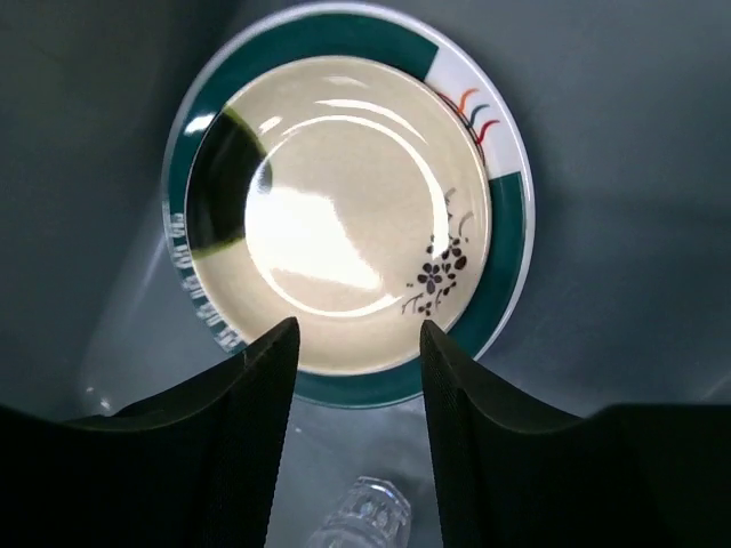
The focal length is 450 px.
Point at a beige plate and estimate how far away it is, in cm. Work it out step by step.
Position in the image: (338, 206)
Endpoints: (201, 145), (477, 283)
Span in the image = √((477 - 201)² + (283 - 145)²) = 309 px
Real span ≈ 16.0 cm
Depth = focal length · real span / span in the image = 450 · 16.0 / 309 = 23.3 cm
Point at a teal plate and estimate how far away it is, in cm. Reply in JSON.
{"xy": [367, 31], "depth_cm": 19.7}
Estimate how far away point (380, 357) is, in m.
0.229
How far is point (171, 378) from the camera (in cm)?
31.9
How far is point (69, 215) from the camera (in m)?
0.237
